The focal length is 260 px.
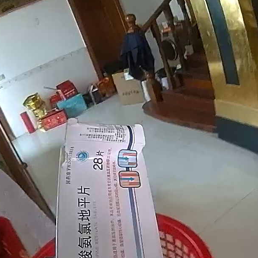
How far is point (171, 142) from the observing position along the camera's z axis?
226.4 centimetres

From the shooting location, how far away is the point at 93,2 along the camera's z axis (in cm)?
449.2

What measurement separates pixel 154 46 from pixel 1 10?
2.697 meters

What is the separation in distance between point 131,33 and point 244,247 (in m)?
2.412

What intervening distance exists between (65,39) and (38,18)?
0.641 m

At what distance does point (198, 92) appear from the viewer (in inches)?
102.38

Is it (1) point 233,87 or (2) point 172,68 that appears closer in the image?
(1) point 233,87

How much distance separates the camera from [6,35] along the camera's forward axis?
12.684 ft

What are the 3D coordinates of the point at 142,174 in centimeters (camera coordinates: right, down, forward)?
(0.8, 2.8, 15.8)

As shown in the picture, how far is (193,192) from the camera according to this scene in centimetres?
154.6

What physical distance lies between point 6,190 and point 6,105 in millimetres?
3881

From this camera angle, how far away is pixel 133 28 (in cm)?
287.0

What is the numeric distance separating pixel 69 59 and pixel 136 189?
15.167 ft

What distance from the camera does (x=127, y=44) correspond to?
277.5 centimetres

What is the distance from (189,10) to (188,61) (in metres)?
0.731

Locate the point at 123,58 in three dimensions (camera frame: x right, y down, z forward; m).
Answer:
(-0.047, -0.803, 2.882)

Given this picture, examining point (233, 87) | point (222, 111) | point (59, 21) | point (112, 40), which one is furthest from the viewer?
point (112, 40)

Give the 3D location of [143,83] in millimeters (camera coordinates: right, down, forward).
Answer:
(181, -593, 3321)

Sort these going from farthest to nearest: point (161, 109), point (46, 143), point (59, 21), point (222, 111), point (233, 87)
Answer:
point (59, 21), point (46, 143), point (161, 109), point (222, 111), point (233, 87)

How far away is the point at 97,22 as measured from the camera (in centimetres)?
459.5

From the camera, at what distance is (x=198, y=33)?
310.3 cm

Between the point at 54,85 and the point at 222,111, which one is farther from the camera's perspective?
the point at 54,85

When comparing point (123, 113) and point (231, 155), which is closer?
point (231, 155)
